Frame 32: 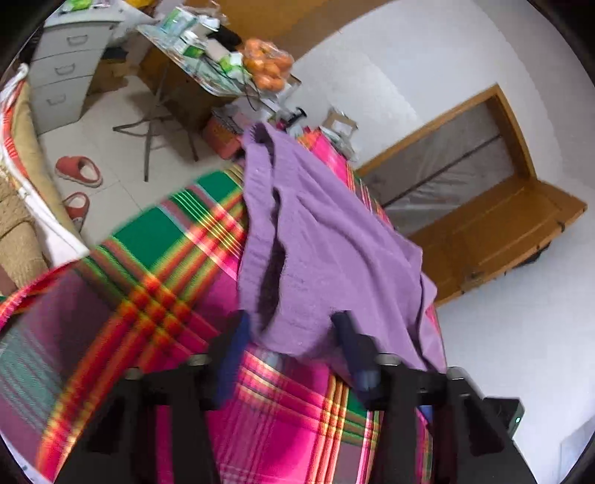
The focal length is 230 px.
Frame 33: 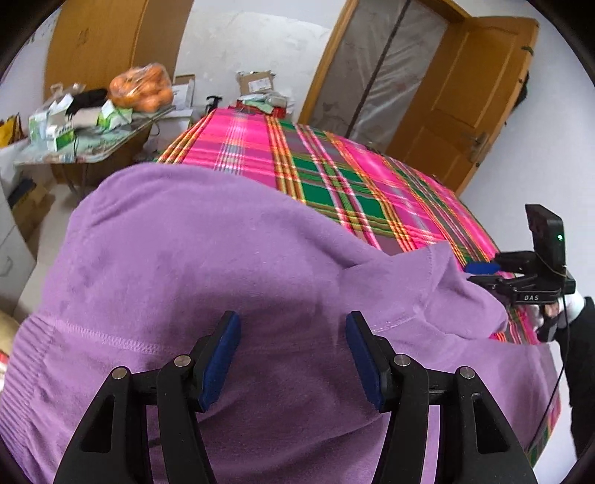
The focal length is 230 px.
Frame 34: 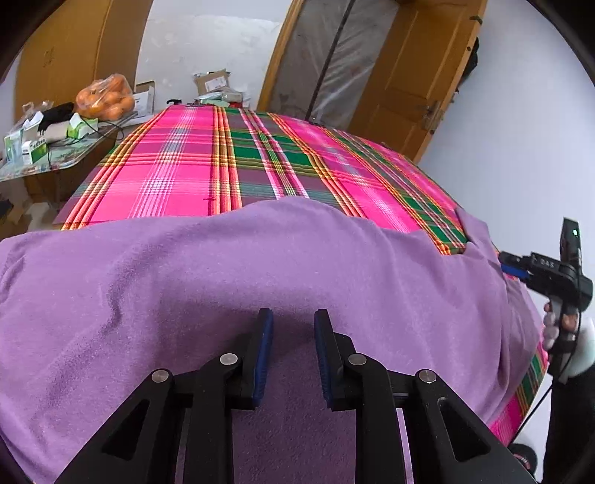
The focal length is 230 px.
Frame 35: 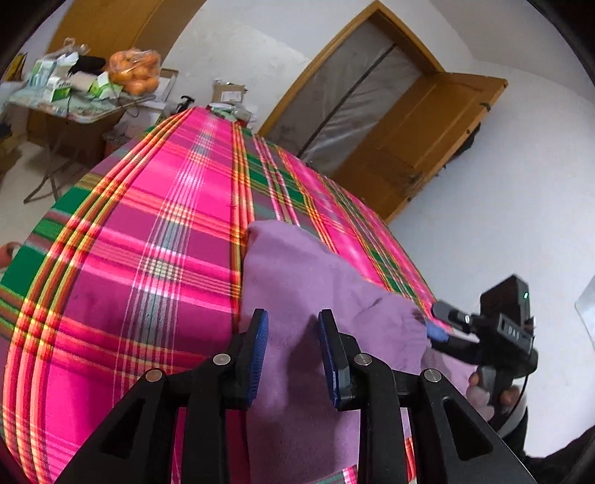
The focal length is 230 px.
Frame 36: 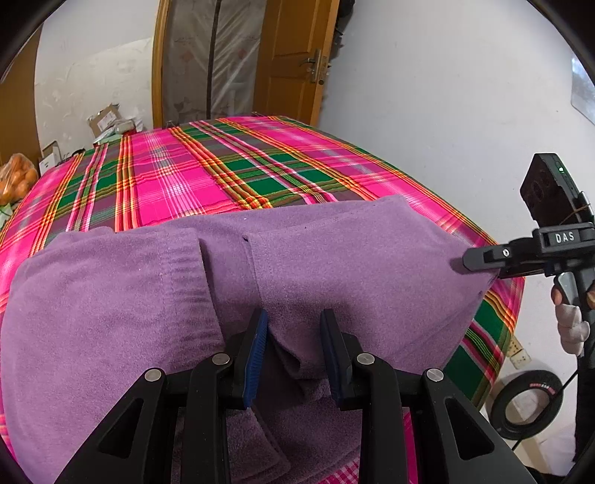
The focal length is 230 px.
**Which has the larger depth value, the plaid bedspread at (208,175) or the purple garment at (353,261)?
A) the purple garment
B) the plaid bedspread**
B

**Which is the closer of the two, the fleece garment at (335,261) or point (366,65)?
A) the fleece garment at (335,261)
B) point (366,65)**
A

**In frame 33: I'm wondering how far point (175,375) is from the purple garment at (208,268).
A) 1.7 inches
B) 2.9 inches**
B

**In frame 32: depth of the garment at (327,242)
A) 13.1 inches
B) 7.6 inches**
B

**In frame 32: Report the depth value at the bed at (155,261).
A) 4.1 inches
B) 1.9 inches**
A

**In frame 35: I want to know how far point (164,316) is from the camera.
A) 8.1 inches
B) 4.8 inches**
B

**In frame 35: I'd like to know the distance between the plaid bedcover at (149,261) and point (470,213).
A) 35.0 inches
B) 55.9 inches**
B

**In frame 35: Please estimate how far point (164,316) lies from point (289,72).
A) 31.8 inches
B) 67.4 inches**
B

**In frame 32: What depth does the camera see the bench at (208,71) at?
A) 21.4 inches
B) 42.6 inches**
A

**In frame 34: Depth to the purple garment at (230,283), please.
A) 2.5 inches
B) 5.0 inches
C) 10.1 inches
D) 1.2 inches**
B

